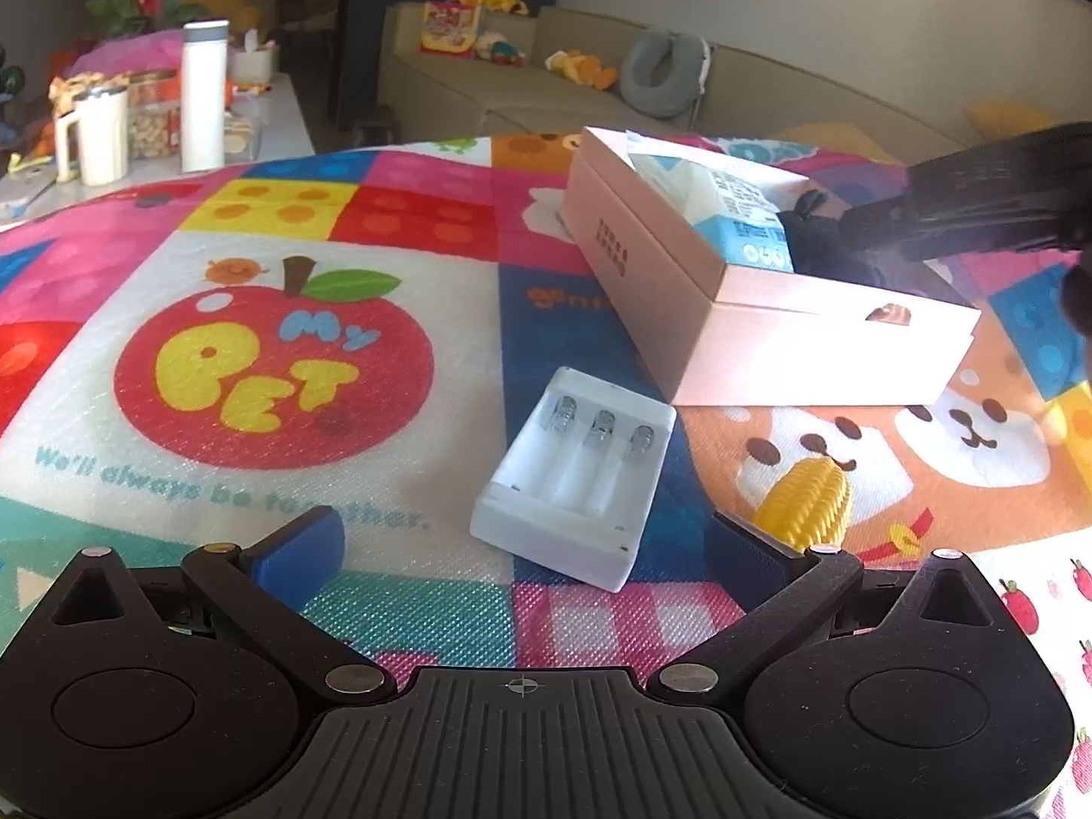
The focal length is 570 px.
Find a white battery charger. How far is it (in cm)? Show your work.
Position in the image: (574, 479)
Edge pixels: (508, 449), (652, 503)
Span in pixels = √((652 - 508)² + (503 - 449)²) = 154 px
Physical span ≈ 4.7 cm
Distance from the camera = focal length × physical span / span in pixels = 570 × 4.7 / 154 = 17.4 cm
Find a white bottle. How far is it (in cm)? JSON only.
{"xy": [204, 97], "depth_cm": 60.5}
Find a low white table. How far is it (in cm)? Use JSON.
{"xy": [277, 127], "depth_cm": 92.1}
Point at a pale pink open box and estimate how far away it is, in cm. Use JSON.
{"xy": [678, 271], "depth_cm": 22.5}
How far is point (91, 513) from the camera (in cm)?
13.5
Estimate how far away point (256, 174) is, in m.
0.368
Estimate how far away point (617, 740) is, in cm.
5.0
